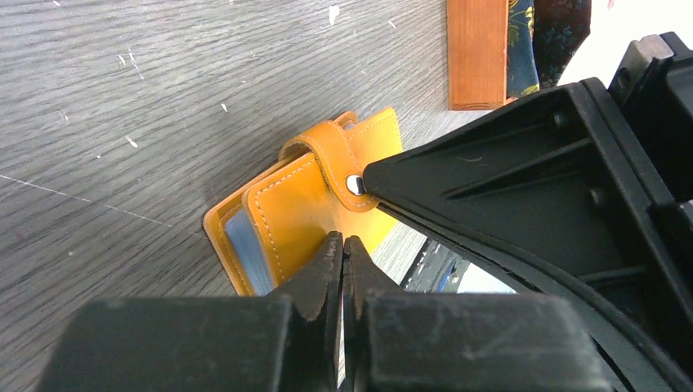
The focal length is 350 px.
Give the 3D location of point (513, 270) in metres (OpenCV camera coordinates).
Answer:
(0.054, 0.023, 0.112)

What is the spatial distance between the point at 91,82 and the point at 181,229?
0.158 feet

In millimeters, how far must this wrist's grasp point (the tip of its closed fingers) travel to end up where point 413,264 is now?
156

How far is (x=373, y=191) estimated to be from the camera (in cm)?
14.0

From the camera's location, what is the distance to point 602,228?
0.343 ft

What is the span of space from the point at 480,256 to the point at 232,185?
0.303 ft

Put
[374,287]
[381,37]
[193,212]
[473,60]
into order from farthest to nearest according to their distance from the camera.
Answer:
1. [473,60]
2. [381,37]
3. [193,212]
4. [374,287]

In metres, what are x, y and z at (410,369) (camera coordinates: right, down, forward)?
(0.005, 0.015, 0.030)

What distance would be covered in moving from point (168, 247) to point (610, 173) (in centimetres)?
13.3

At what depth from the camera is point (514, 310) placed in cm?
3.3

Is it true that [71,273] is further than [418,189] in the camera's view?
No

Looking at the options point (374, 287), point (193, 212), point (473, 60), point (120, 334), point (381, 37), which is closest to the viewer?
point (120, 334)

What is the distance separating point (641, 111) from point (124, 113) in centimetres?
14.9

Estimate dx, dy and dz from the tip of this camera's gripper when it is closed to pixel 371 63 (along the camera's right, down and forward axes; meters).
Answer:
(0.017, -0.096, 0.056)

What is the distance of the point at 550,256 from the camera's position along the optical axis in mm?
107

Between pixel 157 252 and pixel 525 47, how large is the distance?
0.986ft

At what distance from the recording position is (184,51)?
11.0 centimetres

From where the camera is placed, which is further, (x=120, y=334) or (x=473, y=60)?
(x=473, y=60)

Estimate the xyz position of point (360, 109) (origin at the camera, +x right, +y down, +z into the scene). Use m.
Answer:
(0.008, -0.050, 0.199)

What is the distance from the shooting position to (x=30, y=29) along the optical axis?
0.079 metres

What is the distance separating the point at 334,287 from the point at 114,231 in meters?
0.064

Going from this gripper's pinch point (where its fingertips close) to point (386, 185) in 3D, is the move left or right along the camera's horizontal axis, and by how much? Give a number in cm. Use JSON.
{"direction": "right", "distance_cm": 1.8}

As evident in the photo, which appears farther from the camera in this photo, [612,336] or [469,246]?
[469,246]

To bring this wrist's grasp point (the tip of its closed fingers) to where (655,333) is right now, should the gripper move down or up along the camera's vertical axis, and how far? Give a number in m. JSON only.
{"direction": "down", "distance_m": 0.017}

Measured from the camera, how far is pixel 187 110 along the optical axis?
0.369ft

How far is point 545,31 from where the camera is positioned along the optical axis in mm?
331

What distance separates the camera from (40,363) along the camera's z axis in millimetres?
86
